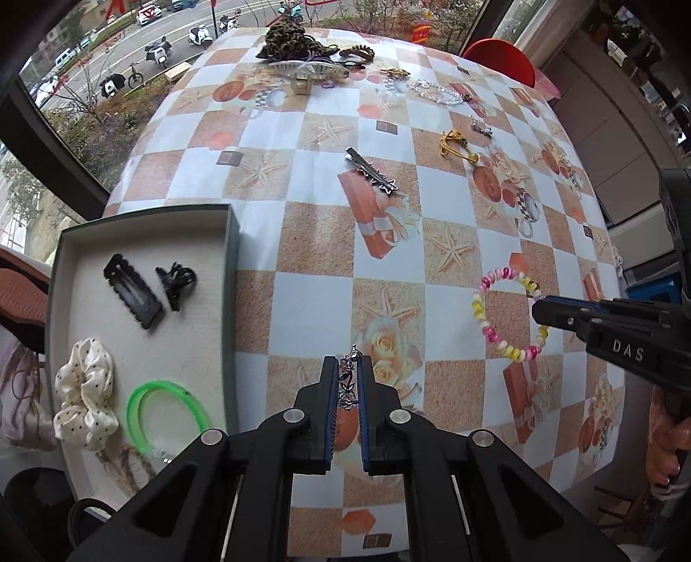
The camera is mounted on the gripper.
* **nearer of the small silver earring at <480, 126> and the grey tray at <232, 268>:** The grey tray
* **the black snap clip at <131, 292> camera distance:** 17 cm
* **nearer of the small silver ornament at <349, 381> and the silver star clip at <371, 172>:** The small silver ornament
* **pixel <389, 246> depth estimate:** 23 cm
* **lens-to-pixel <546, 444> distance:** 21 cm
* **pixel <376, 270> observed depth:** 22 cm
* **pixel <337, 77> range from camera:** 28 cm
* **pixel <353, 468> distance from lens:** 18 cm
